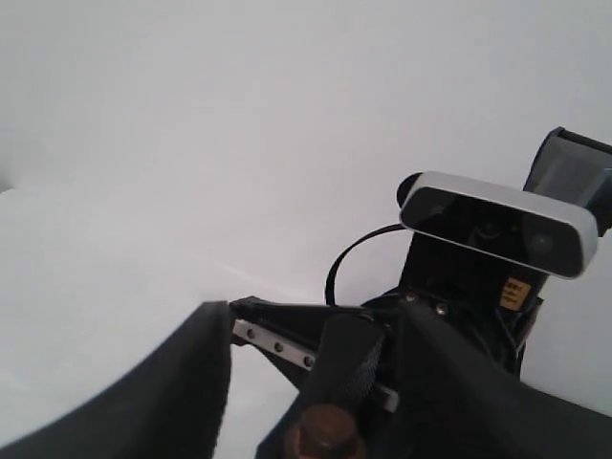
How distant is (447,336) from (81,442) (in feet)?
0.22

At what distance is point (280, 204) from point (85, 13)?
0.40m

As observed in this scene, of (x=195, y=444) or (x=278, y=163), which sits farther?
(x=278, y=163)

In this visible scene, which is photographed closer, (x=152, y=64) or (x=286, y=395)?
(x=286, y=395)

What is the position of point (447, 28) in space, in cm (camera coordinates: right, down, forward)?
(18.4, -23.8, 62.5)

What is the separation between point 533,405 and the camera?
0.234ft

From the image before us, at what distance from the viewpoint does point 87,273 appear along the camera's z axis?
67.6 centimetres

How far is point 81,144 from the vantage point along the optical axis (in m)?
0.76

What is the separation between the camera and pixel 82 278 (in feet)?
2.17

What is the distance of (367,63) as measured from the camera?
0.66 meters

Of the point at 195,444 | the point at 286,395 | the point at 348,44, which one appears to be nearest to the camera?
the point at 195,444

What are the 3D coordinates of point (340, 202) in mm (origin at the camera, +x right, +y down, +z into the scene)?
(53, -11, 726)

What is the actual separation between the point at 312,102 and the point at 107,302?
393mm

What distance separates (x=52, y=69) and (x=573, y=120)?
756 mm

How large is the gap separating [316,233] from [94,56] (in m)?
0.43

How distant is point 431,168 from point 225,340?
0.61 metres

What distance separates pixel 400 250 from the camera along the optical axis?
74.0 centimetres

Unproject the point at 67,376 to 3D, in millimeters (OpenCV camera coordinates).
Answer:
(-249, 174, 496)

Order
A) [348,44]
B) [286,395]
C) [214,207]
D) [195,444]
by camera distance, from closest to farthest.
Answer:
[195,444]
[286,395]
[348,44]
[214,207]

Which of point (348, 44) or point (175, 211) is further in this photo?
point (175, 211)

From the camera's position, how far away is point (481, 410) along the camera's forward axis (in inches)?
2.77

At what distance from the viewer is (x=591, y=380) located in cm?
67.7

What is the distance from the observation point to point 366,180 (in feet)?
2.32
